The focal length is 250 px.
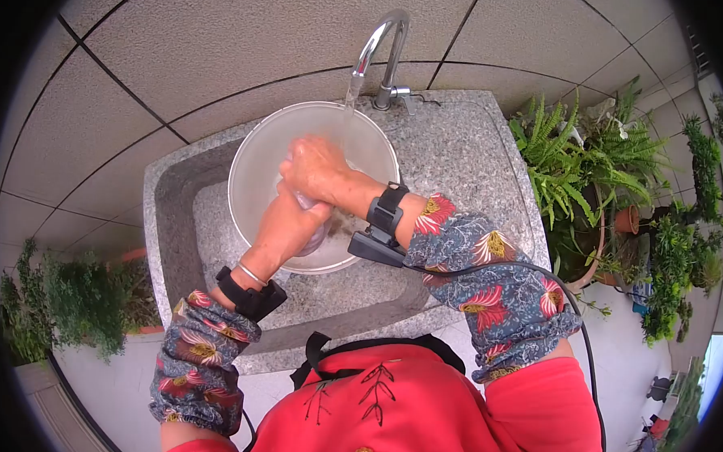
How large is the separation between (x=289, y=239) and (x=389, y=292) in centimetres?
44.2

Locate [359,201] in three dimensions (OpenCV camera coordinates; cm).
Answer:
(-0.3, -2.7, 27.4)

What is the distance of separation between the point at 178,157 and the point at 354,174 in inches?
18.90

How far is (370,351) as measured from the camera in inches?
13.46

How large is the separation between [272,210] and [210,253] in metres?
0.481

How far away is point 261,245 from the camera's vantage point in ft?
0.935

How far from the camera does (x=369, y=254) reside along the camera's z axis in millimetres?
299

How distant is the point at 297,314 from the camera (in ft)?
2.113

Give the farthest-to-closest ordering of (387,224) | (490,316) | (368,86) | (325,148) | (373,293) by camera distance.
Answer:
1. (373,293)
2. (368,86)
3. (325,148)
4. (387,224)
5. (490,316)

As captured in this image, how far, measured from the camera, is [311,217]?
0.306 metres

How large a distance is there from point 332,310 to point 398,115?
526mm

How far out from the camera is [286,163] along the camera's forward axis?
31.2 centimetres

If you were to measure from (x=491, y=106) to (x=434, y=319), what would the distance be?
56.7 cm

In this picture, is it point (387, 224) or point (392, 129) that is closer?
point (387, 224)

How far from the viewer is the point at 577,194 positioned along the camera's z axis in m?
0.477

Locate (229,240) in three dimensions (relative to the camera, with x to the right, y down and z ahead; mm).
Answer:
(-384, 40, 655)

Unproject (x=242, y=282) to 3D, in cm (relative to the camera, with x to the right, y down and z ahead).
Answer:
(-13.8, 6.5, 26.1)

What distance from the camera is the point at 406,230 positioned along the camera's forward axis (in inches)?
10.40

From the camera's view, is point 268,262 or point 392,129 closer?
point 268,262

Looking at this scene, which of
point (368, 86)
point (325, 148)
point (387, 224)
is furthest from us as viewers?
point (368, 86)

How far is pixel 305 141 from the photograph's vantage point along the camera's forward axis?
0.985 feet

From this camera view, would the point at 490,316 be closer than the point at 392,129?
Yes

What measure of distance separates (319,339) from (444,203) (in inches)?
10.86
